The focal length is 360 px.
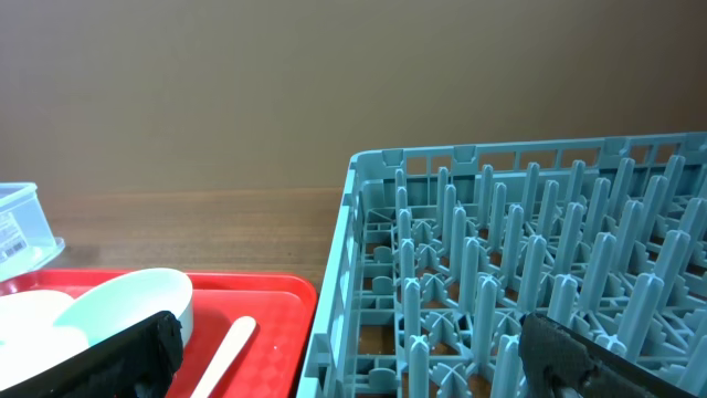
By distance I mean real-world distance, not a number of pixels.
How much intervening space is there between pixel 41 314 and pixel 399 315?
0.376 m

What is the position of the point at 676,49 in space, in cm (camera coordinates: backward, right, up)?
(-49.3, 45.3, 20.6)

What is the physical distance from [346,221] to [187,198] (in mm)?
459

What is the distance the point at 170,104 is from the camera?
61.8 centimetres

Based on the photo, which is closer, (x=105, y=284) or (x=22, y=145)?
(x=105, y=284)

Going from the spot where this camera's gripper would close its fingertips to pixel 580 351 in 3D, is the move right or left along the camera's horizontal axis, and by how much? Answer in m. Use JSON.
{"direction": "right", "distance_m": 0.047}

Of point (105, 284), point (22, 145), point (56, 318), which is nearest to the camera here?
point (56, 318)

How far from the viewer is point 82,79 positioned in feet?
2.033

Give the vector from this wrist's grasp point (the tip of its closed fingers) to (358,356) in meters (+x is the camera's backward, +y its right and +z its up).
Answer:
(-0.198, 0.007, -0.095)

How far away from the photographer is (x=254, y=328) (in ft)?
1.144

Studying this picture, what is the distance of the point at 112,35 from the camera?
582 mm

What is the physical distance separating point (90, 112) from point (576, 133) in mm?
831

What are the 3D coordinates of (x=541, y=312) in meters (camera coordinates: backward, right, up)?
(-0.319, 0.172, -0.102)

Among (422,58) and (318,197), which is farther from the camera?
(318,197)

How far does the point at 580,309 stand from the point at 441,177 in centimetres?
20.5

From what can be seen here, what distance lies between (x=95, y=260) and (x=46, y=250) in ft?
0.270

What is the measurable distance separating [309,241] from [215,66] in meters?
0.330

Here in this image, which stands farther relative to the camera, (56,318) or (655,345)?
(56,318)

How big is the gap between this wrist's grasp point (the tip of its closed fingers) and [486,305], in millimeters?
189

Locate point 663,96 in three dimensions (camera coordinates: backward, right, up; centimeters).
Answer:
(-51.9, 45.8, 14.8)

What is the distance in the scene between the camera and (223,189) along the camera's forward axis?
677 mm

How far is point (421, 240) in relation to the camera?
445 mm

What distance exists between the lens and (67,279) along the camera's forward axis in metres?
0.442

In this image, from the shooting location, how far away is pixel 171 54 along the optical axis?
0.582 metres

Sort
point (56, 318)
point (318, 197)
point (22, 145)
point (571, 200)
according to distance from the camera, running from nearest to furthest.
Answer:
point (56, 318), point (571, 200), point (318, 197), point (22, 145)

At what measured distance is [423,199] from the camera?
0.501 metres

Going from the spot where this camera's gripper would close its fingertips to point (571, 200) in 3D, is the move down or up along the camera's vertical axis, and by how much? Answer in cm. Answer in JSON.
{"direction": "up", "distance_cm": 3.2}
